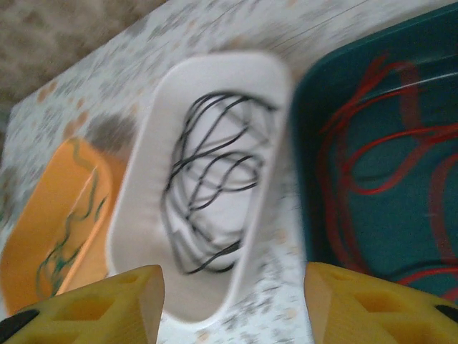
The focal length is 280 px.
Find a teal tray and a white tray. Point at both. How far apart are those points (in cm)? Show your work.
Teal tray: at (315, 215), depth ≈ 20.8 cm
White tray: at (143, 193), depth ≈ 30.6 cm
Difference in the image plane ≈ 15.9 cm
Depth difference = 30.6 − 20.8 = 9.8 cm
Total distance = √(difference in the image plane² + depth difference²) = √(15.9² + 9.8²) = 18.7 cm
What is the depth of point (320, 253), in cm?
20.2
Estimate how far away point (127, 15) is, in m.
0.491
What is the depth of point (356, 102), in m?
0.249
